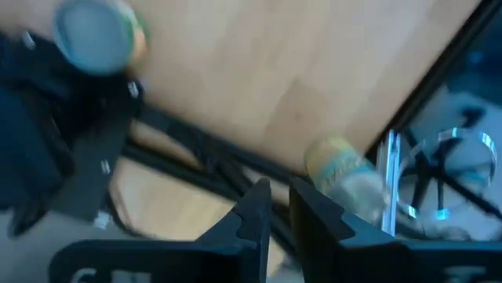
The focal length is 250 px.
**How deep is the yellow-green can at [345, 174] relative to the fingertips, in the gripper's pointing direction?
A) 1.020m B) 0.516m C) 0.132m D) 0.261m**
C) 0.132m

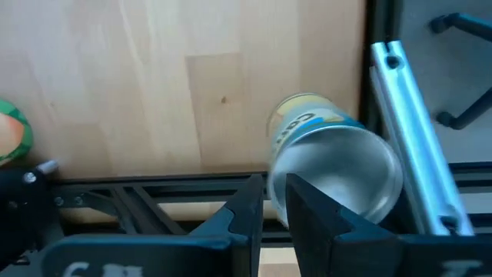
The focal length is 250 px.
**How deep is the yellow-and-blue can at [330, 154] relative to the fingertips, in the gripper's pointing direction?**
0.016m

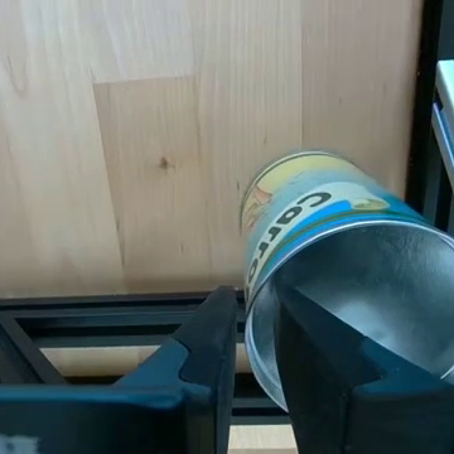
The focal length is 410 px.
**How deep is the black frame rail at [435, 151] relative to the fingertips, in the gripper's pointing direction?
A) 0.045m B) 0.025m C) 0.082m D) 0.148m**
C) 0.082m

